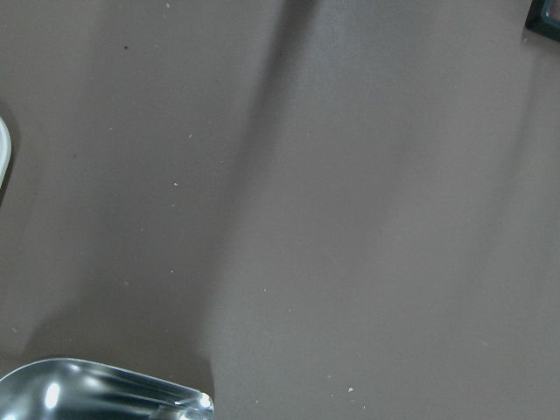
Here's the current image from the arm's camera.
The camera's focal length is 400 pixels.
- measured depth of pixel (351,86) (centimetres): 30.6
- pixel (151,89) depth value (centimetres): 29.7
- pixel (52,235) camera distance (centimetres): 29.4
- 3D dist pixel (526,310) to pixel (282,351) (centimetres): 19.4
